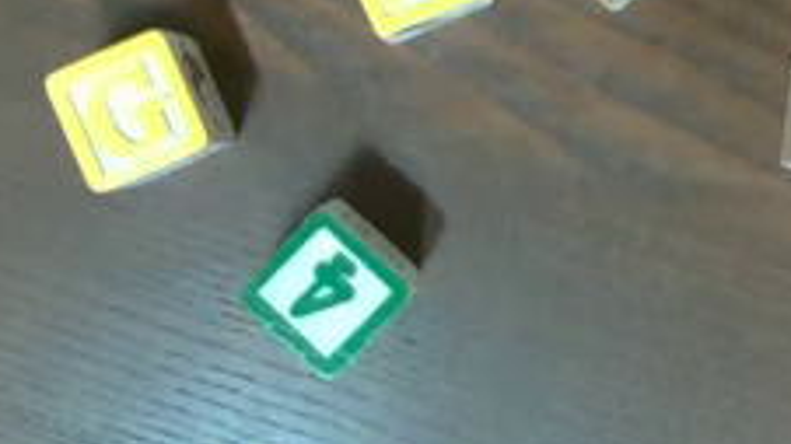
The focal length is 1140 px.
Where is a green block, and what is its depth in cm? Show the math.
Position in the image: (330, 291)
Endpoints: (282, 341), (380, 236)
Size in the image = √((380 - 282)² + (341 - 236)²) = 144 px
Real size ≈ 3.3 cm
Depth = focal length · real size / size in the image = 1140 · 3.3 / 144 = 26.1 cm
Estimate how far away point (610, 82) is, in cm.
29.9
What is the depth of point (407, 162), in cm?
29.7
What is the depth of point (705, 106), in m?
0.30
